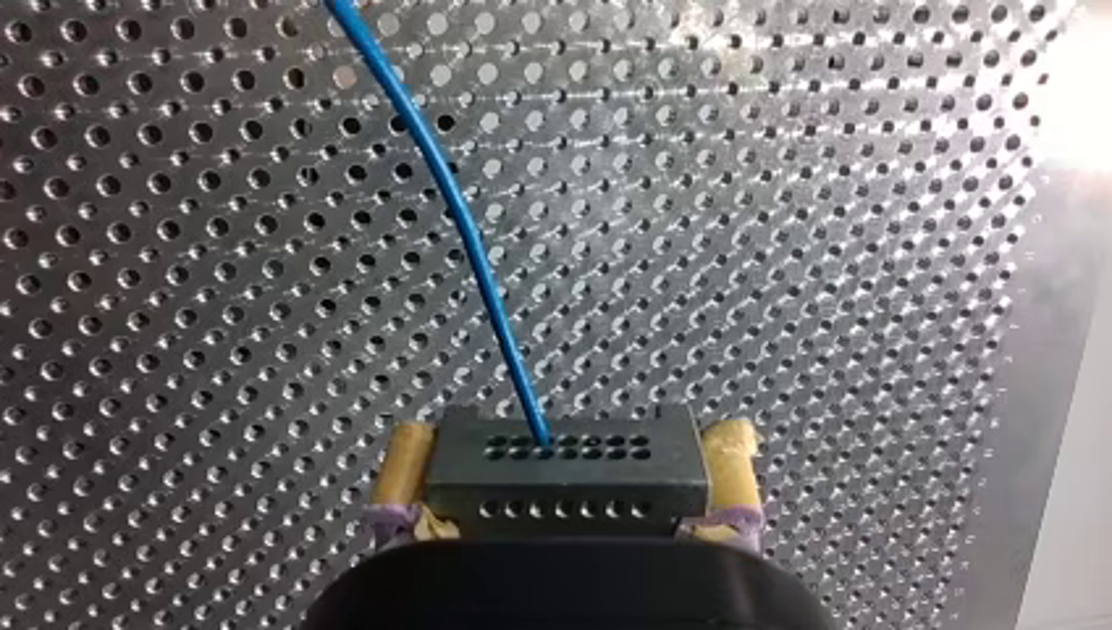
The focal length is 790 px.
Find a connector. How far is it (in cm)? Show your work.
Position in the image: (565, 489)
Endpoints: (423, 474), (703, 471)
Size in the image = √((703 − 423)² + (474 − 471)²) = 280 px
Actual size ≈ 4.2 cm
Distance from the camera = focal length × actual size ÷ size in the image = 790 × 4.2 ÷ 280 = 11.8 cm
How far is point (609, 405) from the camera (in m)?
0.408
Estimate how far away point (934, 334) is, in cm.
42.8
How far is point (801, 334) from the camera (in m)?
0.413
